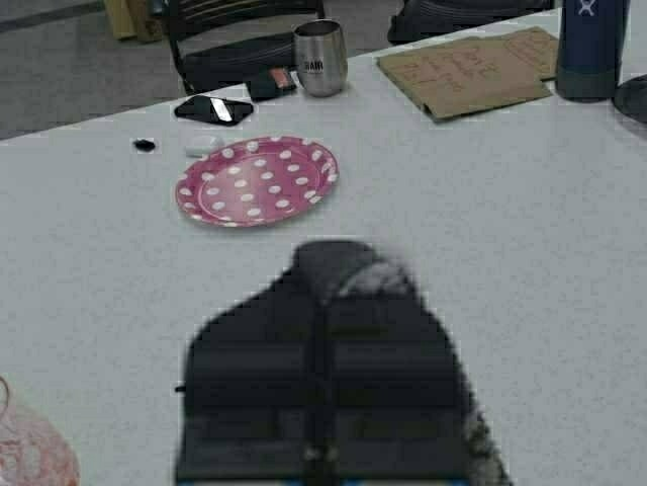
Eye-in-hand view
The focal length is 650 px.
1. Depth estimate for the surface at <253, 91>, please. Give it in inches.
40.8
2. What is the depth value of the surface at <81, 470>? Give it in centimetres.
53.4
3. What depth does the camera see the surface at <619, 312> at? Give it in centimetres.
59.5
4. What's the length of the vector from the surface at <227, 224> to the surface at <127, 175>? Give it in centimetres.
22.6
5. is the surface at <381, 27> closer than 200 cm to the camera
No.
